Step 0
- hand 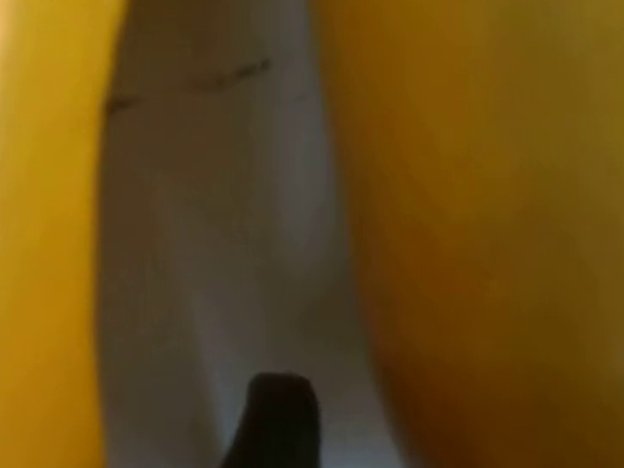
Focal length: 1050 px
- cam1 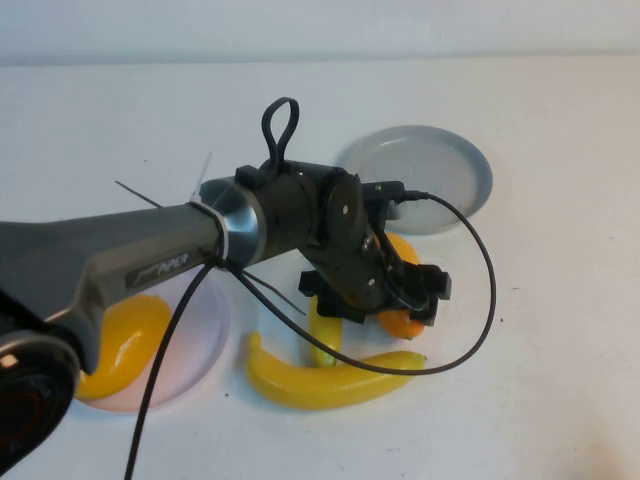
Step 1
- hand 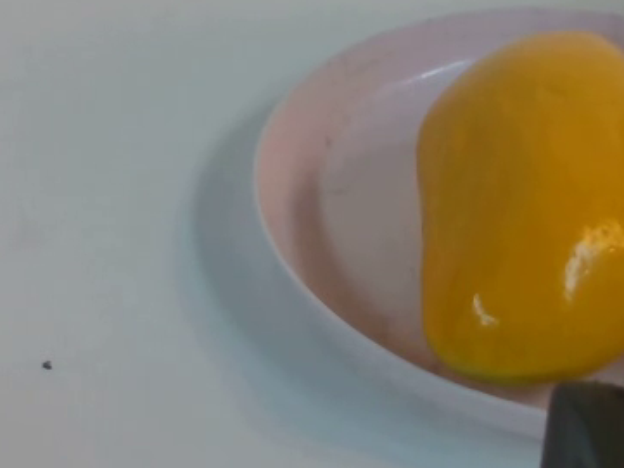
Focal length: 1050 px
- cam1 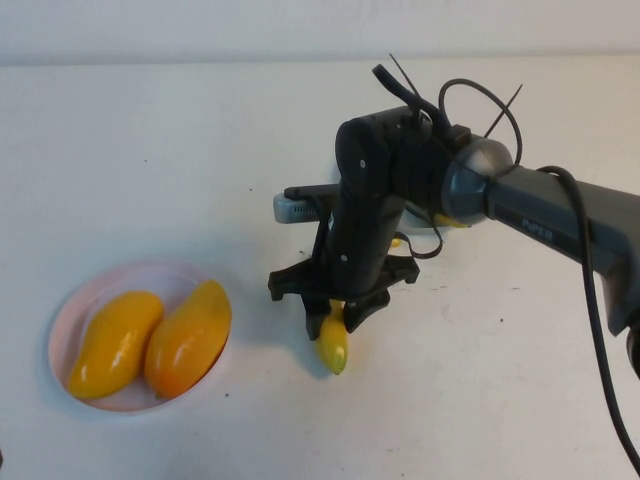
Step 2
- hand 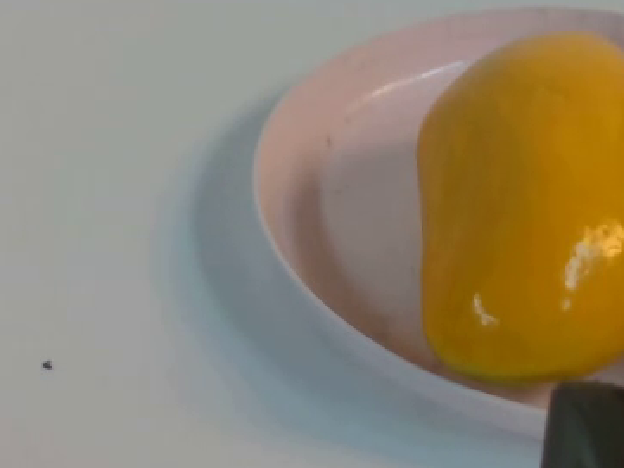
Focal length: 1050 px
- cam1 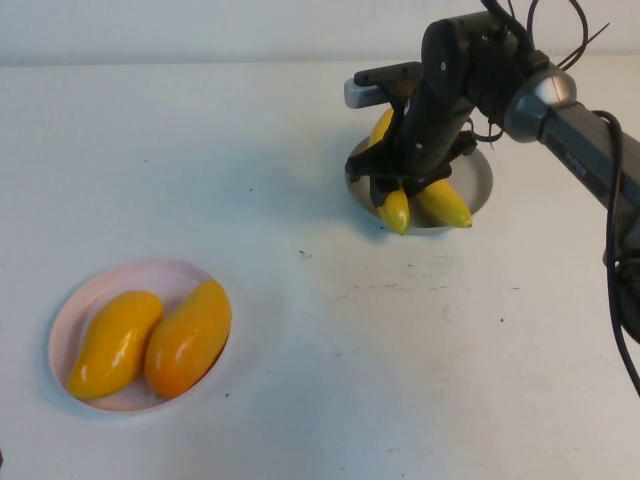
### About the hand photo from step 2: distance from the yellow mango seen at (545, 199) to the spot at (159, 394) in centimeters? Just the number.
11.0

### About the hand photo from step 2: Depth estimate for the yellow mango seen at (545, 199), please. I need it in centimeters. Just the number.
25.2

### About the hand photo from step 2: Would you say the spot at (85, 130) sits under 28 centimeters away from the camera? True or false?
false

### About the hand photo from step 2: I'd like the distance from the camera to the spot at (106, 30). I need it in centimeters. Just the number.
41.7

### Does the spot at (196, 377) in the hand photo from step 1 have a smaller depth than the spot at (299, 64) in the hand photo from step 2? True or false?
true

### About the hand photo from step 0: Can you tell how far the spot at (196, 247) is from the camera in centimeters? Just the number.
12.9

